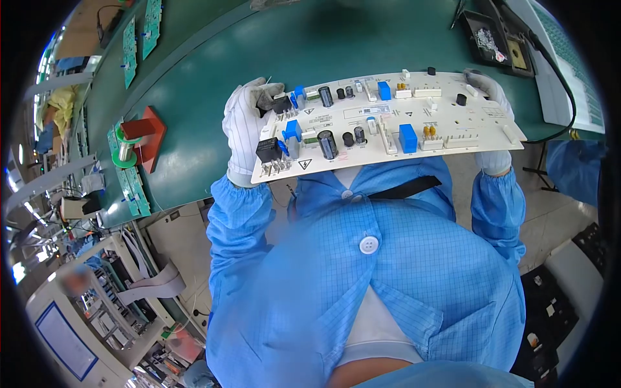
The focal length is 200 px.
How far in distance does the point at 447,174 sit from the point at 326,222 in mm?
352

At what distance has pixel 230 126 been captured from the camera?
224 millimetres

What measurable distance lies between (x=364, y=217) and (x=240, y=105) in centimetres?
19.8

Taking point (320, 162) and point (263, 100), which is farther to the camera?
point (263, 100)

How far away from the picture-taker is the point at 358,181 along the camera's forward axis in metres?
0.336

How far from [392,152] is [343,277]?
127 millimetres

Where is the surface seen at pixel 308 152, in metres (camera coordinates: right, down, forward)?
(-0.003, -0.043, 0.173)

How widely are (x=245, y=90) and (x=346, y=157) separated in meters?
0.157

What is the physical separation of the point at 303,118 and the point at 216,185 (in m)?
0.173

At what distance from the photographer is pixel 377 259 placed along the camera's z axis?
190 mm

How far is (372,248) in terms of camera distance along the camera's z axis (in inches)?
7.66

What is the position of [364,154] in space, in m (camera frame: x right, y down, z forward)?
(0.043, -0.038, 0.153)

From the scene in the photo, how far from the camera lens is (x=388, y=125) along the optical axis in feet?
0.518

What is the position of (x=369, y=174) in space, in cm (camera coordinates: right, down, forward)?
(10.1, -4.7, 33.6)

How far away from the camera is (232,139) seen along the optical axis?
23.4 centimetres

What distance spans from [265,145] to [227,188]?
0.132 meters

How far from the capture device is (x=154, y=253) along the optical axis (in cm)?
74.2

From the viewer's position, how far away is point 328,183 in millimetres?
372

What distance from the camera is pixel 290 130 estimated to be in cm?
17.5
